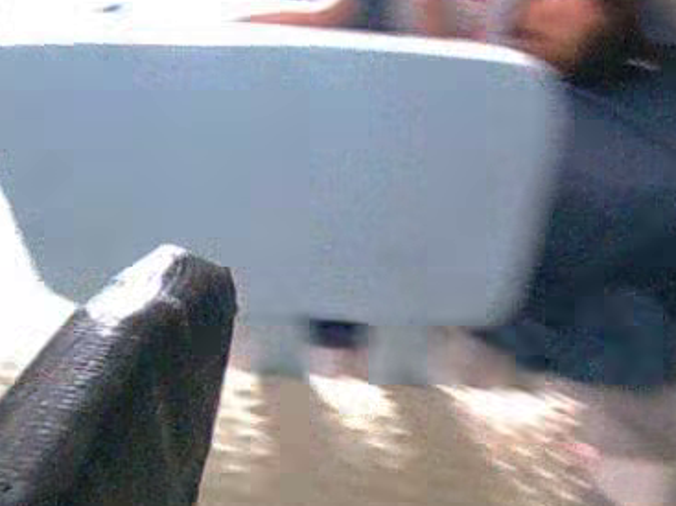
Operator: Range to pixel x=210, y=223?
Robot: Roughly 50 cm.
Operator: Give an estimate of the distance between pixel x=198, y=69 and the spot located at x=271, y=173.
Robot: Roughly 8 cm.
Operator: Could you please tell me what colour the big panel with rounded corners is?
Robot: The panel is a pale bluish grey.
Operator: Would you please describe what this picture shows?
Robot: A dark gripper finger reaches in from the lower left in front of a large, smooth, pale panel with rounded corners, with a blurry dark shape to the right and patches of bright light on the floor below.
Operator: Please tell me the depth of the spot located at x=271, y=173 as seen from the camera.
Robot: Roughly 47 cm.
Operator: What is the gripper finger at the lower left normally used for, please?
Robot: It is normally used for grasping and holding objects.
